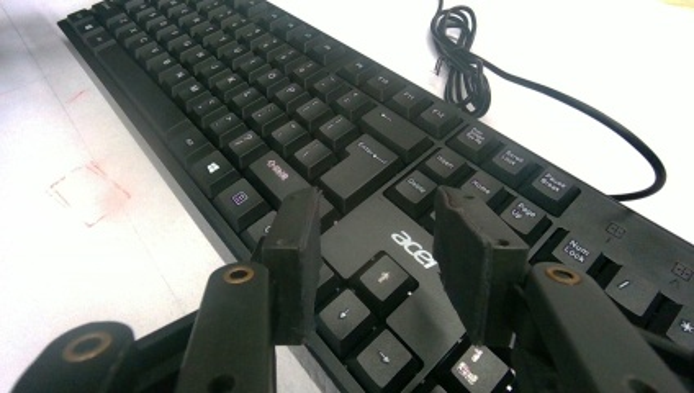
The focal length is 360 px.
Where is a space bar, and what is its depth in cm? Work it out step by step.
Location: (153, 103)
Edge pixels: (129, 98), (150, 79)
Size in the image = √((150 - 129)² + (98 - 79)²) = 28 px
Actual size ≈ 1.6 cm
Distance from the camera = focal length · actual size / size in the image = 360 · 1.6 / 28 = 20.6 cm
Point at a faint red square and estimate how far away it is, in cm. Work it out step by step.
Location: (85, 192)
Edge pixels: (73, 211), (103, 175)
Size in the image = √((103 - 73)² + (211 - 175)²) = 47 px
Actual size ≈ 2.3 cm
Distance from the camera = focal length · actual size / size in the image = 360 · 2.3 / 47 = 17.6 cm
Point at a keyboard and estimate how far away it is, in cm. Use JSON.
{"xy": [270, 115], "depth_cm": 18.0}
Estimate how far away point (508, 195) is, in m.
0.15
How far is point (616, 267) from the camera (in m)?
0.12
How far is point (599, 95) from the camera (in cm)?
21.2
